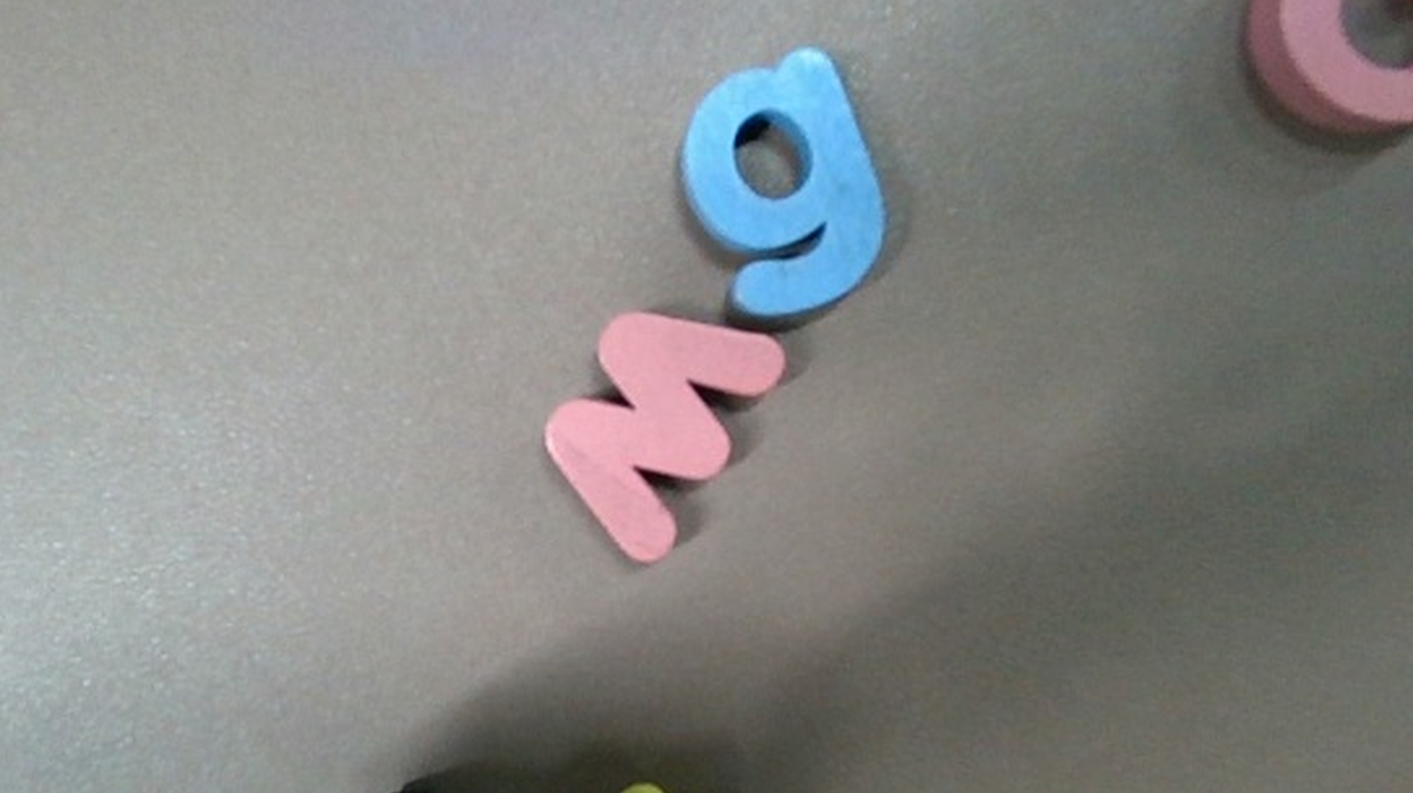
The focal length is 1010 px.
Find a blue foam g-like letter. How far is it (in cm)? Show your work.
Pixel: (814, 241)
Edges: (739, 73), (829, 304)
Size in pixels = √((829 − 739)² + (304 − 73)²) = 248 px
Real size ≈ 3.3 cm
Distance = focal length × real size ÷ size in pixels = 1010 × 3.3 ÷ 248 = 13.4 cm
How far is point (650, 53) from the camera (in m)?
0.142
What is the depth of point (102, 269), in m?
0.147
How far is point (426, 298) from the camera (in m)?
0.146
